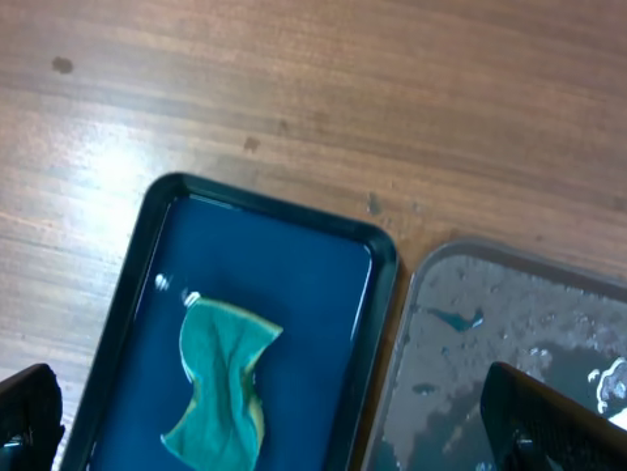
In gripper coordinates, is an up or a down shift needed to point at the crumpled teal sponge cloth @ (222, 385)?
down
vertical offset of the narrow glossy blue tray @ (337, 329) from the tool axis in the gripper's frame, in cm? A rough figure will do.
14 down
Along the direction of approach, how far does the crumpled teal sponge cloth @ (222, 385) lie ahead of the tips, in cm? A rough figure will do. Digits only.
15
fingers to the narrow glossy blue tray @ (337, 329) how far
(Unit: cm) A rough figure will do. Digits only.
24
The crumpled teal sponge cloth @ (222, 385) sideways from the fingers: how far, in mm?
35 to the left
